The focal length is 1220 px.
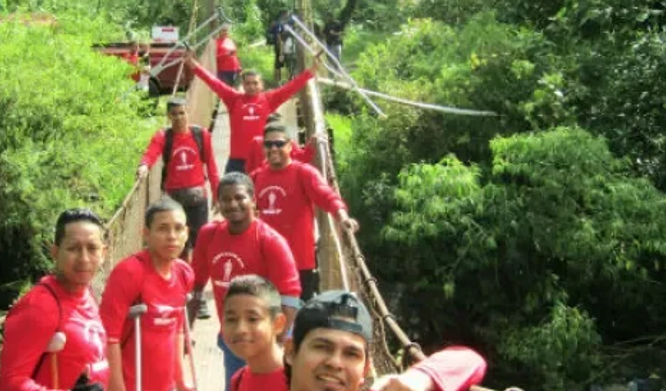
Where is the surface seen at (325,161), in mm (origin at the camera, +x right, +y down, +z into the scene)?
(-44, -211, 7477)

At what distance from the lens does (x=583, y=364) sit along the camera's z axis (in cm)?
971

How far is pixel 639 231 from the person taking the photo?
379 inches

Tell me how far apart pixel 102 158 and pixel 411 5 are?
636 cm

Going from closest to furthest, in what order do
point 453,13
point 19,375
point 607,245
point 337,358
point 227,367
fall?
point 337,358 → point 19,375 → point 227,367 → point 607,245 → point 453,13

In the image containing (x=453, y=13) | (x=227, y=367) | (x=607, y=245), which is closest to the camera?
(x=227, y=367)

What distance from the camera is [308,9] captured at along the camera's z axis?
1707 centimetres

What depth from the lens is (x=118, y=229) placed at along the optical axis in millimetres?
6379

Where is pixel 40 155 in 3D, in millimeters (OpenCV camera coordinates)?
(-2503, -342, 10291)

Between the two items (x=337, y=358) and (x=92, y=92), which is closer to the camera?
(x=337, y=358)

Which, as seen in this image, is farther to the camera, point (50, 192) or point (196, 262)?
point (50, 192)

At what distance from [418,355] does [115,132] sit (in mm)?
7933

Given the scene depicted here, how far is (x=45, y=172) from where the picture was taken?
10.3 m

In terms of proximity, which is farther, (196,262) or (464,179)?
(464,179)

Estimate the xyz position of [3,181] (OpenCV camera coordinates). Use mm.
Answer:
(-2839, -121, 10334)

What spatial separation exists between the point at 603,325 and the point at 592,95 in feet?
6.64

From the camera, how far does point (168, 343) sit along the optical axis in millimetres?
3768

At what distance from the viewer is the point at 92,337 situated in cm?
317

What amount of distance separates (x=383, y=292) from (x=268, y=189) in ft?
19.2

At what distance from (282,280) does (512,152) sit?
6.12 m

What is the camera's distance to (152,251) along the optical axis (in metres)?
3.82

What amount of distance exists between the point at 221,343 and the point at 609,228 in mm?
6108

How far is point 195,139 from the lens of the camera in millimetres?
6337
